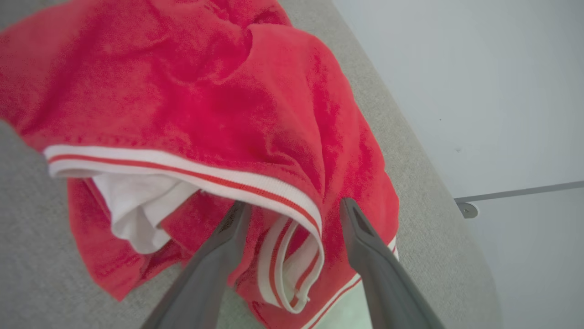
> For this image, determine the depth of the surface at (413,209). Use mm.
around 247 mm
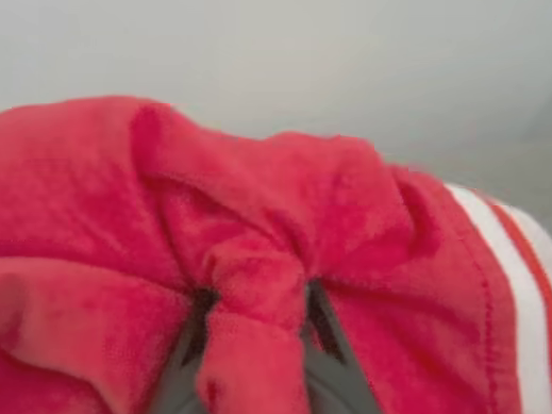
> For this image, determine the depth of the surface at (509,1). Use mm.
around 440 mm
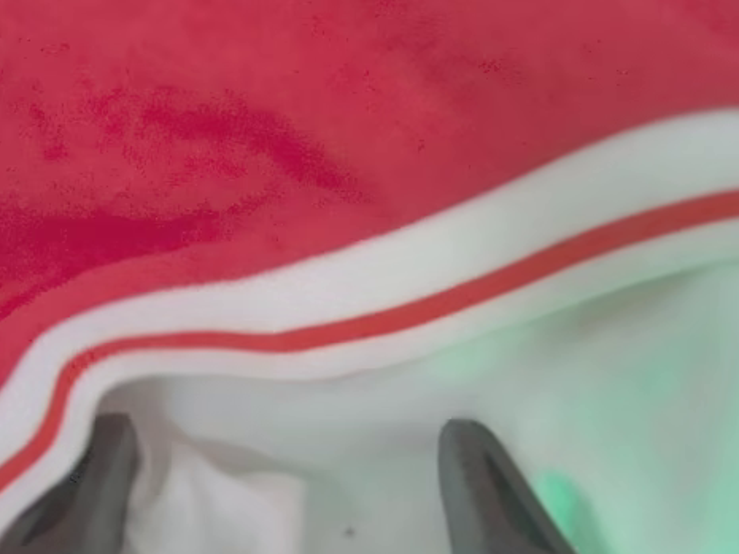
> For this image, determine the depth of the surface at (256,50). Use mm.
around 121 mm
